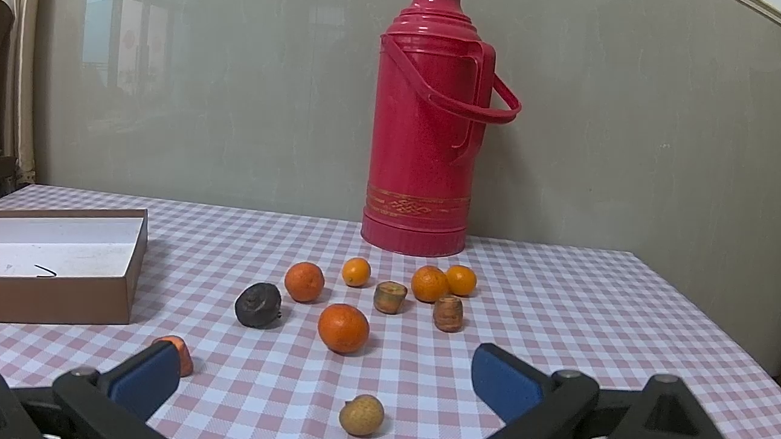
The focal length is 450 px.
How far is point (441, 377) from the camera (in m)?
0.34
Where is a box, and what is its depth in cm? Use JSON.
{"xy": [41, 264], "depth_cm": 45.2}
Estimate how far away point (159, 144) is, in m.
0.78
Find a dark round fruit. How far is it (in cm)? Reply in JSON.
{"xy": [260, 302], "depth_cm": 38.5}
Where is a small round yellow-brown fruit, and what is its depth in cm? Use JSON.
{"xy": [363, 414], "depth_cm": 26.3}
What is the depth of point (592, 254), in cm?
64.7
